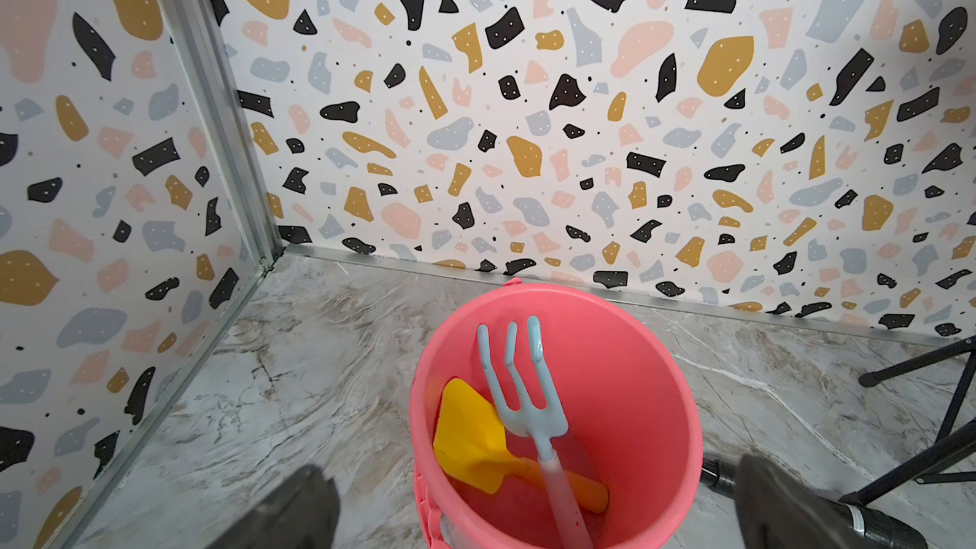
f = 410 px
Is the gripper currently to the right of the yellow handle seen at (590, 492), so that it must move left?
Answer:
no
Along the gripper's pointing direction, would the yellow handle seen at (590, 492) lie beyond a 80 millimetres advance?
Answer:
yes
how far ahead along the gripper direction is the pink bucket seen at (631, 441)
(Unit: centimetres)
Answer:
~19.7 centimetres
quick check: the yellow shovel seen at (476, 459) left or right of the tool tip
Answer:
left
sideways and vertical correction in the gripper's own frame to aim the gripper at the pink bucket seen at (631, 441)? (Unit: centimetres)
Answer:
right 8.6 centimetres; down 22.6 centimetres
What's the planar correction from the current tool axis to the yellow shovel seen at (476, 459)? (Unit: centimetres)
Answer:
left 5.0 centimetres; down 21.5 centimetres
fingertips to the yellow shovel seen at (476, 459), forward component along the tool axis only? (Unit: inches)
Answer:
~6.8 inches
